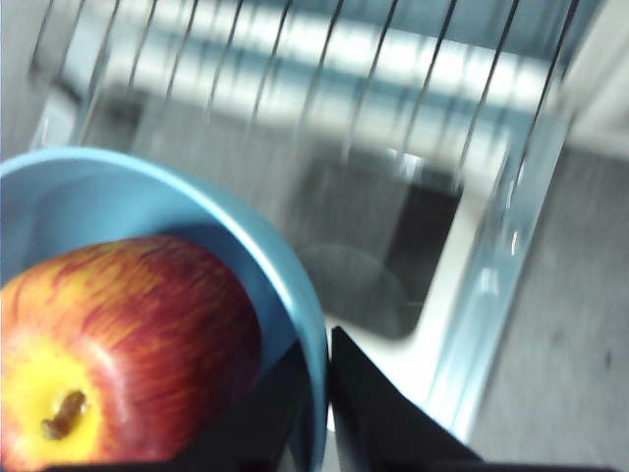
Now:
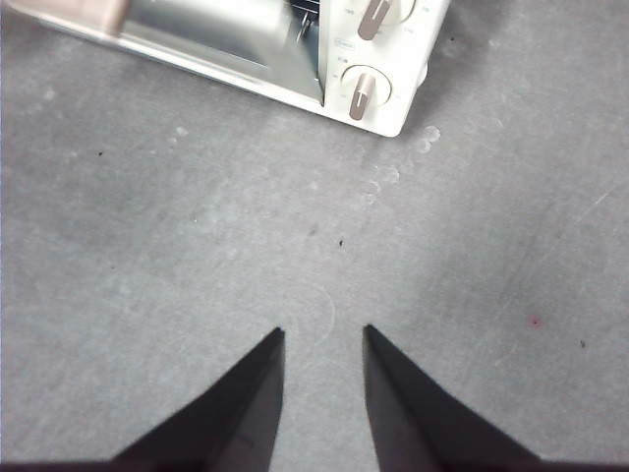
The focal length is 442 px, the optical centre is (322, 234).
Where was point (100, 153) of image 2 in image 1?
hidden
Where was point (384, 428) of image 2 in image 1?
on the gripper
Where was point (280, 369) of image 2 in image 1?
on the gripper
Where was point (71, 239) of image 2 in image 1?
hidden
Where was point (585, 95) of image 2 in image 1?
out of view
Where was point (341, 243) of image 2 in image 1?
[611, 353]
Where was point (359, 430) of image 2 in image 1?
out of view
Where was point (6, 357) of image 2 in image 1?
out of view
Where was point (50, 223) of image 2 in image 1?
hidden
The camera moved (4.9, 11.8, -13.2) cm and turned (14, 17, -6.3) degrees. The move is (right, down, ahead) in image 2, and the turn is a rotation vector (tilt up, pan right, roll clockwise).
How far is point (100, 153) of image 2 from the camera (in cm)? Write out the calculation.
Match in image 1: hidden, so can't triangulate
Depth ≈ 37.6 cm
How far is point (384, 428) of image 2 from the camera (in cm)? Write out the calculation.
Match in image 1: it moves with the camera, so can't triangulate
Depth ≈ 9.6 cm
